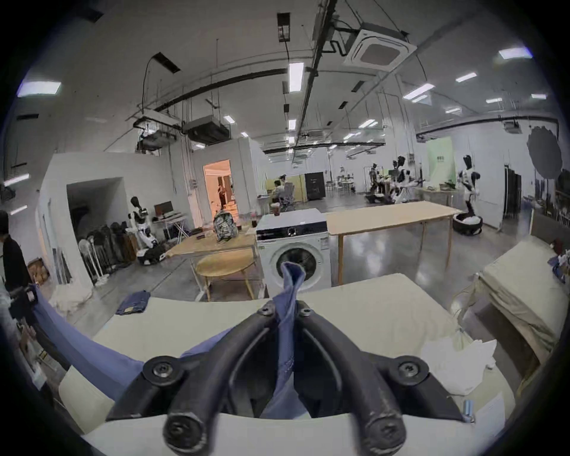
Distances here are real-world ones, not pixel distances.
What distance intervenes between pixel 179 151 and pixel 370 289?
6887 mm

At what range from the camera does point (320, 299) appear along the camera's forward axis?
0.86 meters

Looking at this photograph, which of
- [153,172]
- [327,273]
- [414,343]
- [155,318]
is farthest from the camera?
[153,172]

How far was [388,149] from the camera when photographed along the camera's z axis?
17.666 feet

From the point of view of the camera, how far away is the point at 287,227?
4.413 ft

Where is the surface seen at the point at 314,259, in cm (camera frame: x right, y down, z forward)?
(25.6, 27.2, 144.7)

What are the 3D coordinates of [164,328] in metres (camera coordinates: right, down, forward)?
(-0.676, 0.563, 0.682)

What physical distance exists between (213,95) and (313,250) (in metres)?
7.19

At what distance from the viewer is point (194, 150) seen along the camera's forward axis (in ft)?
18.89

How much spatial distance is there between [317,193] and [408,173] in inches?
189.87

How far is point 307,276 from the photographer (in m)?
1.51

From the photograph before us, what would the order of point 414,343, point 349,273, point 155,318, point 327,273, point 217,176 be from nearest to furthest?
point 414,343 < point 155,318 < point 327,273 < point 349,273 < point 217,176

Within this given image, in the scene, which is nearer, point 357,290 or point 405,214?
point 357,290

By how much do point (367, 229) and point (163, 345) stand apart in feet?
5.29

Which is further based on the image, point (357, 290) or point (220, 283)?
point (220, 283)

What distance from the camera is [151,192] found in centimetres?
443.9

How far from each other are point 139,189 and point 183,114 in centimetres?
312.3

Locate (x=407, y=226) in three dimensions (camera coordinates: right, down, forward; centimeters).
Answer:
(281.9, -3.0, 324.5)

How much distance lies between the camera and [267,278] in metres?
1.49

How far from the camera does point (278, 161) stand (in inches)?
302.41

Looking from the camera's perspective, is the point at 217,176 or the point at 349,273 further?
the point at 217,176

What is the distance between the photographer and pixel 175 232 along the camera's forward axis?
494.4 cm

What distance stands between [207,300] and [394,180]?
5102 mm
